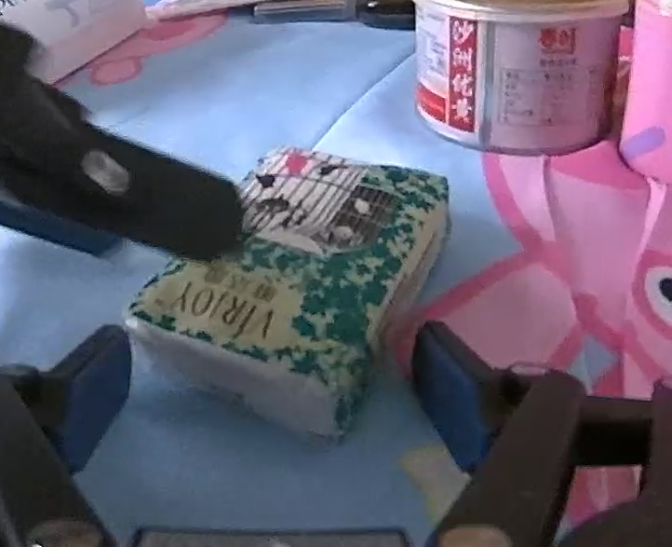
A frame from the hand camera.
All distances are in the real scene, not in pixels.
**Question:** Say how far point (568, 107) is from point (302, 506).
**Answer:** approx. 16.3cm

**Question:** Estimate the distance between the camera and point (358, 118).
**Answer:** approx. 27.2cm

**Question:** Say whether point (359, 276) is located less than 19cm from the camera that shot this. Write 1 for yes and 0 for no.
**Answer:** 1

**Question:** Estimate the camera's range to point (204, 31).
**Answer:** approx. 38.2cm

